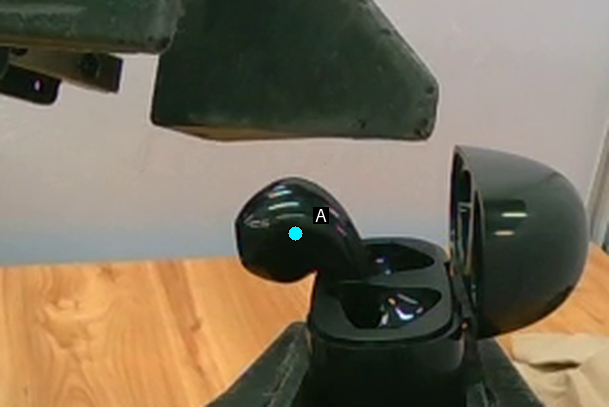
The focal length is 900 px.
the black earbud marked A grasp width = 17 mm
